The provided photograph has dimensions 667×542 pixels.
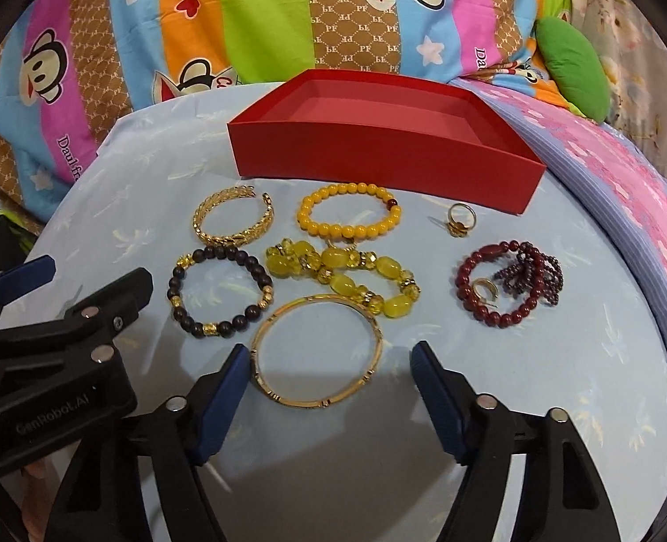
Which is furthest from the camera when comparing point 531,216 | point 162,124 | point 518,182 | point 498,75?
point 498,75

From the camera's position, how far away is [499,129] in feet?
0.72

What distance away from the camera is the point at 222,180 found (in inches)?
8.32

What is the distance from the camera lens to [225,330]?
122mm

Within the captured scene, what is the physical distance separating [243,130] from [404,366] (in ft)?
0.60

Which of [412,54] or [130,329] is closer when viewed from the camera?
[130,329]

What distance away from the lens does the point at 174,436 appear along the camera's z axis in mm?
54

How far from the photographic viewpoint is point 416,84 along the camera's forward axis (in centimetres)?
30.6

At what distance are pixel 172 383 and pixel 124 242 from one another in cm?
13.2

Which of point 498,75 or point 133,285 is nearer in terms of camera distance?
point 133,285

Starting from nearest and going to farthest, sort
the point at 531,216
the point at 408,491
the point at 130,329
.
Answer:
the point at 408,491
the point at 130,329
the point at 531,216

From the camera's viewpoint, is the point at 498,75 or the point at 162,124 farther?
the point at 498,75

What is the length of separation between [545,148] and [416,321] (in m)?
0.31

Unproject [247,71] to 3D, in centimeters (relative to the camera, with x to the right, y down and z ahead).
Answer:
(-14.2, -33.4, 34.9)

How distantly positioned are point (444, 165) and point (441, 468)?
0.18 meters

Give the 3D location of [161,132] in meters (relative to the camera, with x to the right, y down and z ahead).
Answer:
(-0.259, -0.212, 0.315)

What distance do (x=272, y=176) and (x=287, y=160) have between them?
0.069ft

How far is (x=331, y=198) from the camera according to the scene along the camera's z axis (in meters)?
0.19

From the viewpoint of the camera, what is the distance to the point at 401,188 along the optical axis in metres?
0.19

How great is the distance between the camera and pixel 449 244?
0.16 meters

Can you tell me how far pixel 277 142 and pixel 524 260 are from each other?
0.18 metres

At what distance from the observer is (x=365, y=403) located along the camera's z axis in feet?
0.35

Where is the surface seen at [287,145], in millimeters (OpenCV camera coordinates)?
(-33, -90, 180)
